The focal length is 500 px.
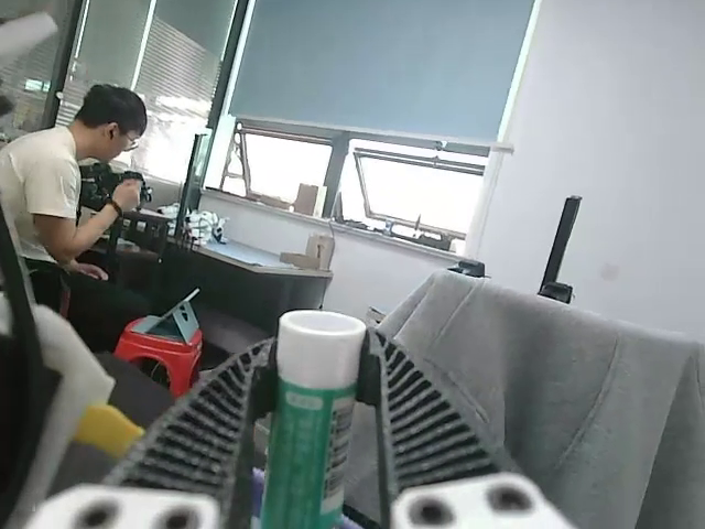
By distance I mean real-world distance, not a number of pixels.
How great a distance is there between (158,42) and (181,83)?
0.919ft

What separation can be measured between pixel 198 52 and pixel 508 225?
8.248 ft

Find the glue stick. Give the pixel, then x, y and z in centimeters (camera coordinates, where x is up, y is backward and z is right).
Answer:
(311,442), at (-4.4, -12.2, -0.9)

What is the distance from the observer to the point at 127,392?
60.1 cm

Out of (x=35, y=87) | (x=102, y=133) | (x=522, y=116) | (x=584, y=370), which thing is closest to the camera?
(x=584, y=370)

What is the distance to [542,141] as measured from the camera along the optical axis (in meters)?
2.163

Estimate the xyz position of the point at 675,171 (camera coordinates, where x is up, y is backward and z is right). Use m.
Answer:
(0.327, -1.855, 1.214)

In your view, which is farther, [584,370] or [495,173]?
[495,173]

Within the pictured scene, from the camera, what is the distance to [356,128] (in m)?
2.774

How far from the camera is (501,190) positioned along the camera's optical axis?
2241 millimetres

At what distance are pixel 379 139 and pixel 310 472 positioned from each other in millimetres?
2691

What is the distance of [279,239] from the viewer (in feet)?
10.060

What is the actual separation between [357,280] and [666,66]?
1631 millimetres

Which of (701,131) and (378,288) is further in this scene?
(378,288)

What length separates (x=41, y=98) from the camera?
2.949m

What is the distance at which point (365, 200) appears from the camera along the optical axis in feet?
8.926

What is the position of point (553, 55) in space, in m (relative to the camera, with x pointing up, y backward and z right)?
(0.877, -2.160, 0.886)

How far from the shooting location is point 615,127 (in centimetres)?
200.0
